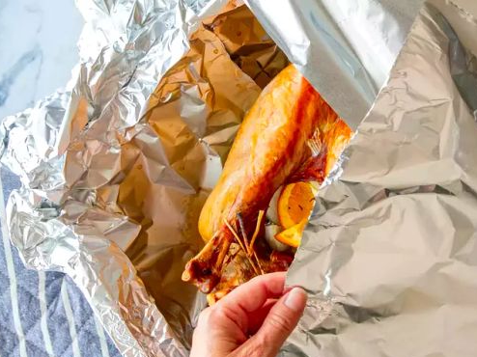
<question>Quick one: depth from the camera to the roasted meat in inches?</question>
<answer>38.0 inches</answer>
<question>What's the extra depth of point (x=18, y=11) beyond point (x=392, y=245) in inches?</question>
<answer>13.8 inches</answer>
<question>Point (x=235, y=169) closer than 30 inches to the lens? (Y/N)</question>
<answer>N</answer>
